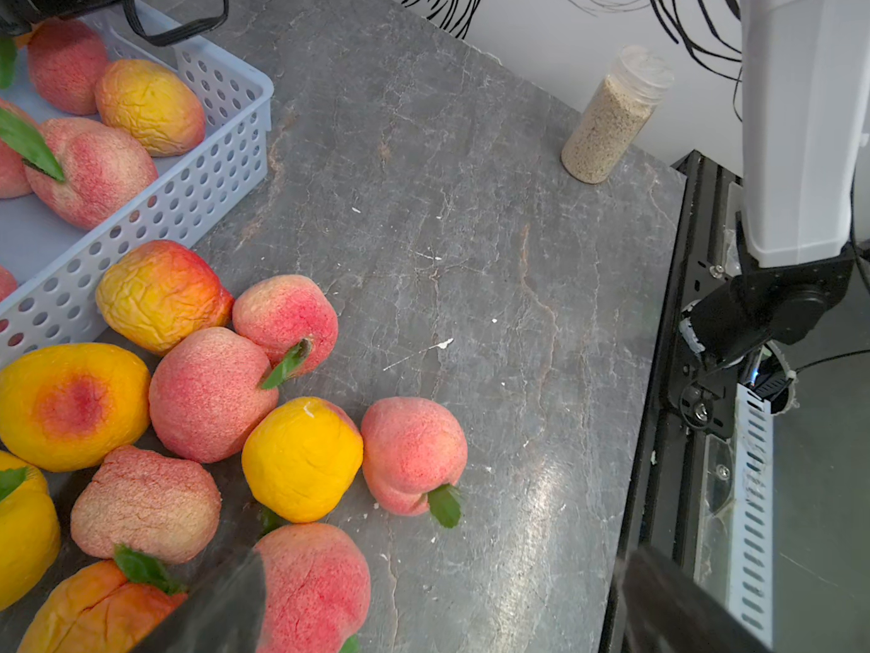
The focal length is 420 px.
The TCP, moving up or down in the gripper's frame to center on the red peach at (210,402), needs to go 5.2 centimeters down.
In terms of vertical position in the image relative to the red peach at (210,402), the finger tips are further down.
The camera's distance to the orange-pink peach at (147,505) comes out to 21.3 centimeters.
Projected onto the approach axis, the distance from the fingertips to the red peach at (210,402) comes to 12.8 centimeters.
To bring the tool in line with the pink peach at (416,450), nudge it left.
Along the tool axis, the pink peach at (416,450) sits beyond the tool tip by 12.9 centimeters.
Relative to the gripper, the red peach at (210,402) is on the left.
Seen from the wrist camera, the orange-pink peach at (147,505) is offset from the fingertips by 14.9 centimeters left.
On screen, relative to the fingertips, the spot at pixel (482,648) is lower.
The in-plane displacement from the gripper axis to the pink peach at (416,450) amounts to 1.6 centimeters left and 8.5 centimeters down.
